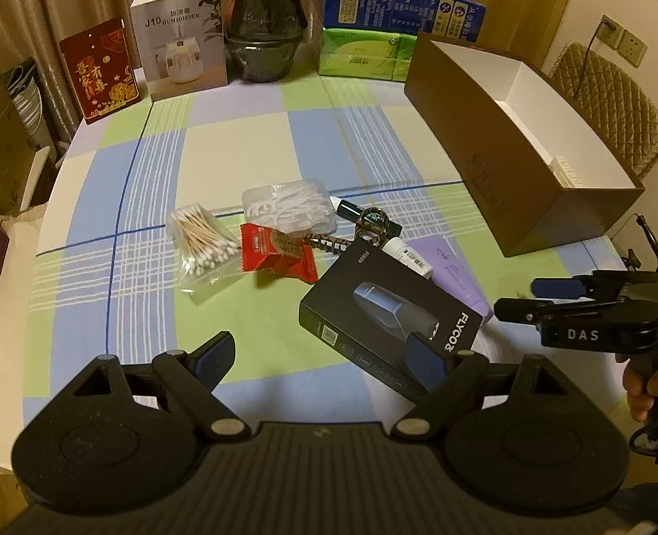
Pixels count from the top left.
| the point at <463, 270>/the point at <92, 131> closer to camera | The point at <463, 270>. |
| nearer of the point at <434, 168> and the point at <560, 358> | The point at <560, 358>. |
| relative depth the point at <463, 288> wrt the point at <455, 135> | -0.102 meters. |
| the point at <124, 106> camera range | 0.395 meters. |
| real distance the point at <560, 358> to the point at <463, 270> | 0.153 meters. |
